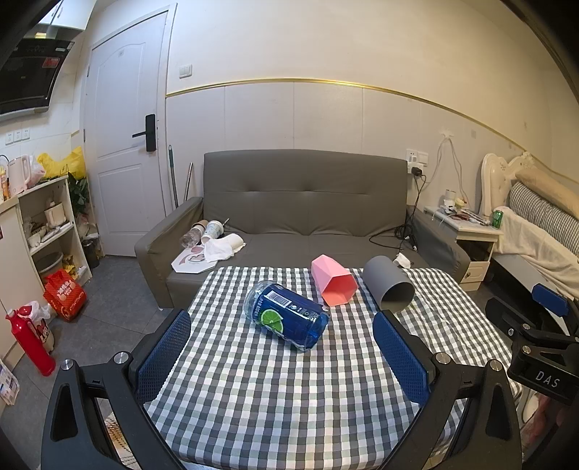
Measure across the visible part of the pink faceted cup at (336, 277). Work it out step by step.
Actual size ~ 6.2 cm
Edge pixels: (316, 287), (349, 271)
Apparent size = sqrt((349 - 316)**2 + (287 - 271)**2) = 37 px
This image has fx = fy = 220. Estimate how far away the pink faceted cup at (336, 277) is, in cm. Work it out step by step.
Distance from the camera = focal length * actual size / apparent size = 220 * 6.2 / 37 = 36.9 cm
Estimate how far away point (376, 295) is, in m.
0.355
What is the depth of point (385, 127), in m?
1.063
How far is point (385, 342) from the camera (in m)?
0.093
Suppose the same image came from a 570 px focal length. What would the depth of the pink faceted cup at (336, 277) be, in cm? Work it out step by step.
Distance from the camera = focal length * actual size / apparent size = 570 * 6.2 / 37 = 95.5 cm
